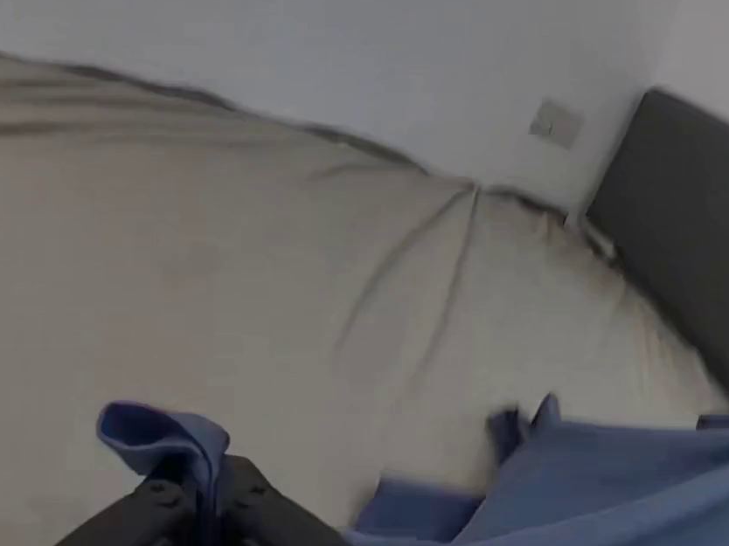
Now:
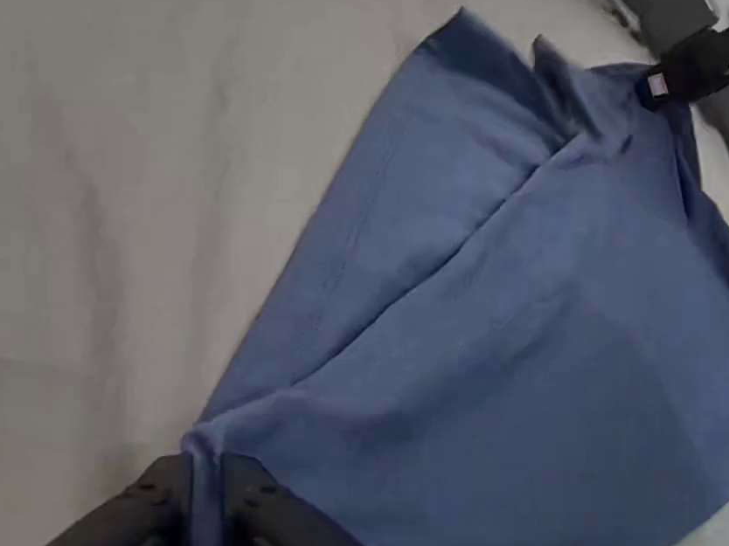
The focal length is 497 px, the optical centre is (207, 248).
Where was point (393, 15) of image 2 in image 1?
[343, 472]
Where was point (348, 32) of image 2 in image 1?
hidden
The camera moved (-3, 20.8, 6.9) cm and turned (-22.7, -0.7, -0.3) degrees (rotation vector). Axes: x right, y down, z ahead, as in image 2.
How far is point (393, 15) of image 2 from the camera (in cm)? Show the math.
Same point in image 1: (343, 472)
Lens distortion: too large to triangulate
Depth: about 34.3 cm
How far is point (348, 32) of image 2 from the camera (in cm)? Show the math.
Same point in image 1: hidden, so can't triangulate
Depth: about 30.0 cm
